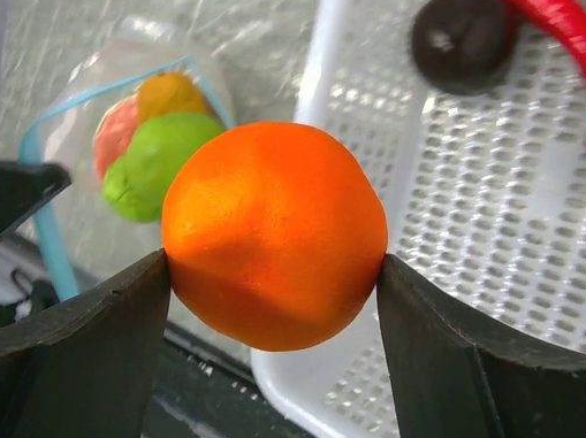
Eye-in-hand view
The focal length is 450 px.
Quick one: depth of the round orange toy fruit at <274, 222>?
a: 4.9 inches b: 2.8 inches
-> a
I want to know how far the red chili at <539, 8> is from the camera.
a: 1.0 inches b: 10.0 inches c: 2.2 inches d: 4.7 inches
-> b
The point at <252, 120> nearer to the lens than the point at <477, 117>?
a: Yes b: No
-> b
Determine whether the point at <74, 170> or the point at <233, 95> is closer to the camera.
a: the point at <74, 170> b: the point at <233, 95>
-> b
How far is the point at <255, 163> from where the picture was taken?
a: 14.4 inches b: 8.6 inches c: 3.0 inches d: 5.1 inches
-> d
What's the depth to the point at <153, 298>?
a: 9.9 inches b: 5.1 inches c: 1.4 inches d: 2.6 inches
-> b
